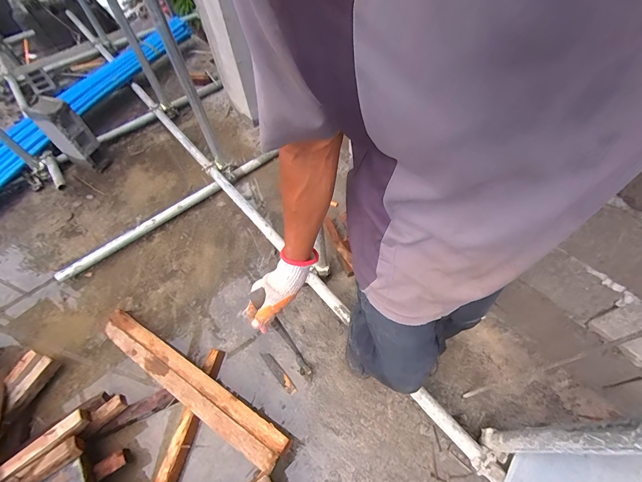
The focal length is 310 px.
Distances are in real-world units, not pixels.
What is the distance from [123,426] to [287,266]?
1.021m

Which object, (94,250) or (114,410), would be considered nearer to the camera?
(114,410)

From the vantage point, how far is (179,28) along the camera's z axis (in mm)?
2307

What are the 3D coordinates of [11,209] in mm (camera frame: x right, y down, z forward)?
(-1671, -169, 1683)

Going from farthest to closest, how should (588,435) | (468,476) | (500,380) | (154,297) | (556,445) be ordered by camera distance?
(154,297) → (500,380) → (468,476) → (556,445) → (588,435)

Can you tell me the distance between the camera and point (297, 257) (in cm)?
49.4

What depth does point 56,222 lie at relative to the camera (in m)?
1.637

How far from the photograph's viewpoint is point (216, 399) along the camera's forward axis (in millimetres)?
1019

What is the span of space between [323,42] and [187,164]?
1814 millimetres

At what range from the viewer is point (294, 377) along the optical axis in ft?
3.691

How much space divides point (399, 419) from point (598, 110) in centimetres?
107.6

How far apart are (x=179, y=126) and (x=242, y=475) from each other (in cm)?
190.1

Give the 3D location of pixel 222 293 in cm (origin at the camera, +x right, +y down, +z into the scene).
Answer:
(-42.7, 22.7, 134.8)

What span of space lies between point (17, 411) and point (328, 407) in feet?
3.480

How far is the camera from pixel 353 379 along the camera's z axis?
3.682 feet

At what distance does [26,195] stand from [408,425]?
2.228 meters

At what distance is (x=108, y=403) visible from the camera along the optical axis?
1.029m

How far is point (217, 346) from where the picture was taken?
121.1 centimetres

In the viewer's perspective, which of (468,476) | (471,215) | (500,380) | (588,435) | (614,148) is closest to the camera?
(614,148)

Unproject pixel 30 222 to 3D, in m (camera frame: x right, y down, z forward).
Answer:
(-1.525, -0.098, 1.634)

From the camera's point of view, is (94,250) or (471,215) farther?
(94,250)

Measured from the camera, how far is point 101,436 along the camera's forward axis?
1043 millimetres

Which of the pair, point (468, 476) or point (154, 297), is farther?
point (154, 297)
